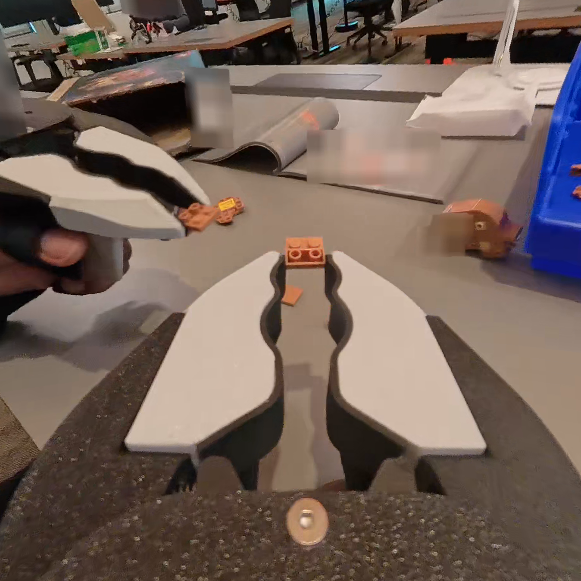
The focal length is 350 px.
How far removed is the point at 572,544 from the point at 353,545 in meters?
0.033

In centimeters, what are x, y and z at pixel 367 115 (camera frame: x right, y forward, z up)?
(11.2, 48.8, 25.2)

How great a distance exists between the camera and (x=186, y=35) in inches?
107.38

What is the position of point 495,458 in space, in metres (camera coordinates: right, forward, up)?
(0.037, 0.061, -0.030)

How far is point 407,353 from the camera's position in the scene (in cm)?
8.2

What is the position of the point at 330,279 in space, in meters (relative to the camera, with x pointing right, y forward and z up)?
(0.014, 0.119, 0.004)

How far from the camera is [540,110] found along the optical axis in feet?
1.313

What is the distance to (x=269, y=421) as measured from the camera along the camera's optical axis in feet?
0.237

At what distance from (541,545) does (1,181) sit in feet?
0.702

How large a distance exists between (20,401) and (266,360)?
237 mm

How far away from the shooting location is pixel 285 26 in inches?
101.32

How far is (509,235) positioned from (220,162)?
1.179ft

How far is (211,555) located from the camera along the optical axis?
47 mm

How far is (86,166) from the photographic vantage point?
0.635 ft

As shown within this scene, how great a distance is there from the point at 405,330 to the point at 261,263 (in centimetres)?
5.2

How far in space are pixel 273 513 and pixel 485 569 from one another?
0.095ft

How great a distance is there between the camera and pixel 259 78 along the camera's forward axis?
0.754 meters

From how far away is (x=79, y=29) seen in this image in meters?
3.273
